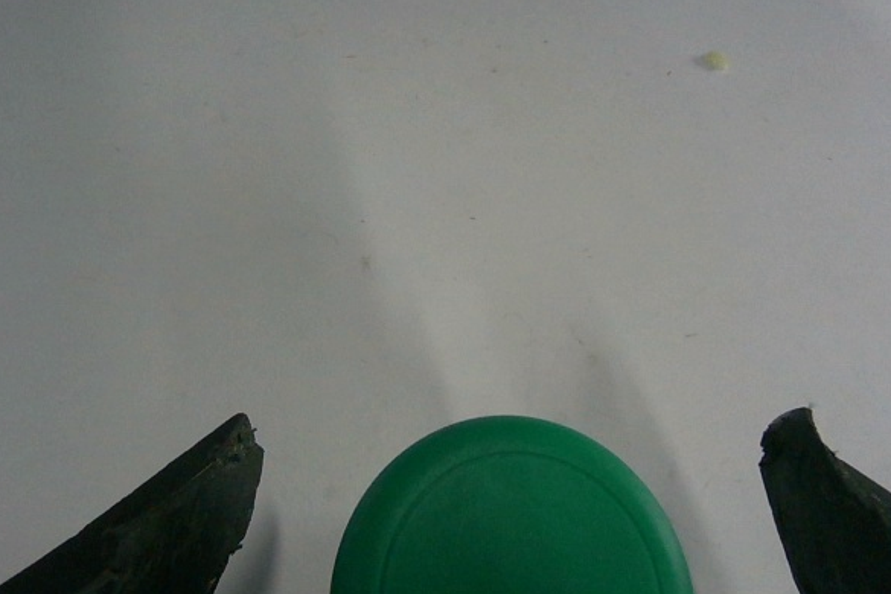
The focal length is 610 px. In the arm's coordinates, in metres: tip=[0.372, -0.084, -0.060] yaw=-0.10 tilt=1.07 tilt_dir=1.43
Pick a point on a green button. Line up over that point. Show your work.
Green button: at (514, 538)
Where the gripper would land: (478, 498)
Error right in the picture ≈ -0.003 m
Error up in the picture ≈ -0.020 m
Picture right, in the arm's axes = (cos(yaw), sin(yaw)) = (cos(-0.10), sin(-0.10)) = (0.995, -0.100)
Picture up, in the arm's axes = (-sin(yaw), cos(yaw)) = (0.100, 0.995)
Move = error right × picture right + error up × picture up = -0.003 × (0.995, -0.100) + (-0.020) × (0.100, 0.995) = (-0.005, -0.020) m
New position = tip + move = (0.372, -0.084) + (-0.005, -0.020) = (0.367, -0.104) m
Length of the move = √((-0.005)² + (-0.020)²) = 0.021 m
Lined up before moving (within 0.02 m)? 0.021 ≥ 0.02, so no
